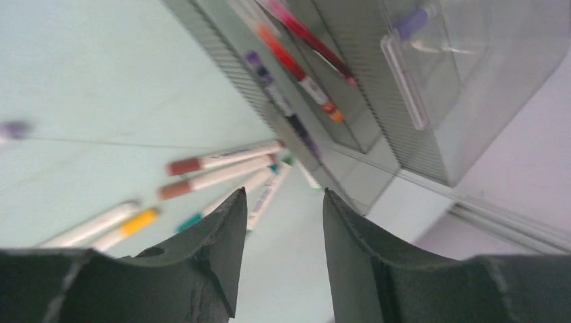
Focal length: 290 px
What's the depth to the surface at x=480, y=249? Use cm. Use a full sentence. The scene depth at the surface at x=480, y=249 is 55.4 cm.
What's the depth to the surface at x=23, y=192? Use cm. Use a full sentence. The scene depth at the surface at x=23, y=192 is 21.9 cm.
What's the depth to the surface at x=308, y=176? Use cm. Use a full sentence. The scene depth at the surface at x=308, y=176 is 35.8 cm.
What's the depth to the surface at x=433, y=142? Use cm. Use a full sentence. The scene depth at the surface at x=433, y=142 is 20.6 cm.
